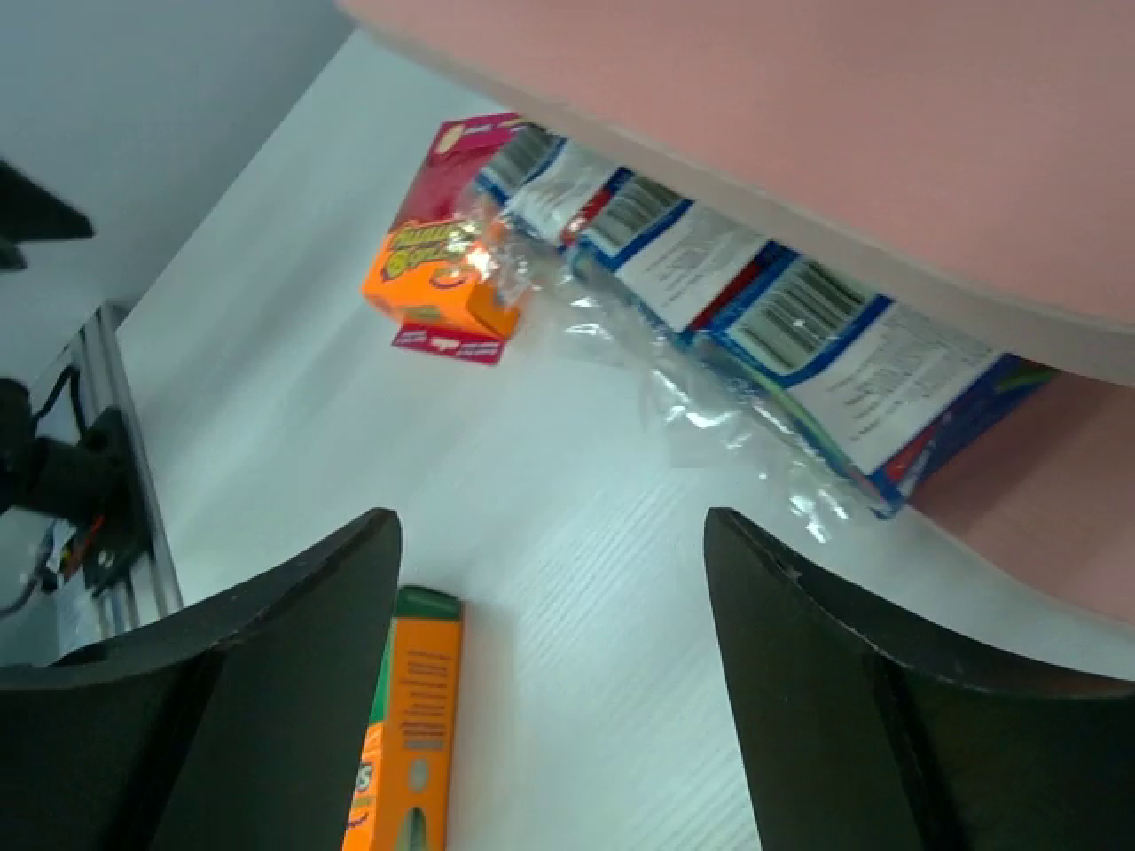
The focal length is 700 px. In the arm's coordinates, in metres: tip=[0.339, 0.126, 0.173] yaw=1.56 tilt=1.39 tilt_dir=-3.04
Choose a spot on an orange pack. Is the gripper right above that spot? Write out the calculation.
Orange pack: pixel (428, 279)
Going straight down, the gripper lands at: (753, 646)
Gap right in the picture ≈ -0.155 m
Gap up in the picture ≈ 0.217 m
Picture right, in the arm's axes = (cos(yaw), sin(yaw)) = (cos(1.56), sin(1.56)) = (0.011, 1.000)
Picture up, in the arm's axes = (-sin(yaw), cos(yaw)) = (-1.000, 0.011)
Move = gap right * picture right + gap up * picture up = -0.155 * (0.011, 1.000) + 0.217 * (-1.000, 0.011) = (-0.219, -0.153) m
Target = tip + move = (0.339, 0.126) + (-0.219, -0.153) = (0.120, -0.027) m
Length of the move = sqrt((-0.219)^2 + (-0.153)^2) = 0.267 m
Lined up (within 0.02 m)? 0.267 >= 0.02, so no
